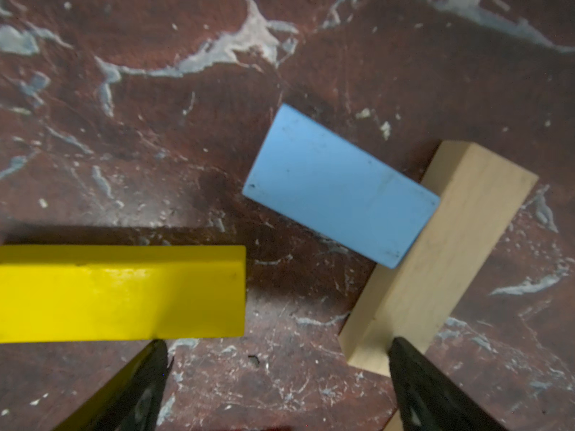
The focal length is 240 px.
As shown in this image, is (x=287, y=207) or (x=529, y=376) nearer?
(x=287, y=207)

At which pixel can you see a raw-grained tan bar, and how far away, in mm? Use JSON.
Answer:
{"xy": [438, 253], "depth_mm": 91}

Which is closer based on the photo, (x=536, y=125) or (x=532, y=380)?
(x=536, y=125)

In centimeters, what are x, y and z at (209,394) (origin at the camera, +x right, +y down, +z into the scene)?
(-3.8, 8.2, 11.8)

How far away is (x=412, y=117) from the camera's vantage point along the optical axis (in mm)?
89

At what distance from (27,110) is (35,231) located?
40 mm

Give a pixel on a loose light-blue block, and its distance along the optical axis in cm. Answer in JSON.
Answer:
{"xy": [341, 186], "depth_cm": 7.9}

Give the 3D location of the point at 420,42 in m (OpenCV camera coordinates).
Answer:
(0.044, -0.054, 0.082)

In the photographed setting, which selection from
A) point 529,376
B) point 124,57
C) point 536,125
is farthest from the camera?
point 529,376

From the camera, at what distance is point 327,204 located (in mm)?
80

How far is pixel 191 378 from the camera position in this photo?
0.114 m

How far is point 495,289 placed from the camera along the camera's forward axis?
117 mm

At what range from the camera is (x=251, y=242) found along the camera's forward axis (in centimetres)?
9.7

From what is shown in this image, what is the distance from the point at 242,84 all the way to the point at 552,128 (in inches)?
4.67

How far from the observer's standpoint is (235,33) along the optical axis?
7.5 cm

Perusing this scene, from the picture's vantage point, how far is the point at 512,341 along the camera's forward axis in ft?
0.422

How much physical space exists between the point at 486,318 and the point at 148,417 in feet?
0.493

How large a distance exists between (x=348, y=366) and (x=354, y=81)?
0.119 meters

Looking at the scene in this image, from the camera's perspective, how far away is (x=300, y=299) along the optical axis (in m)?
0.108
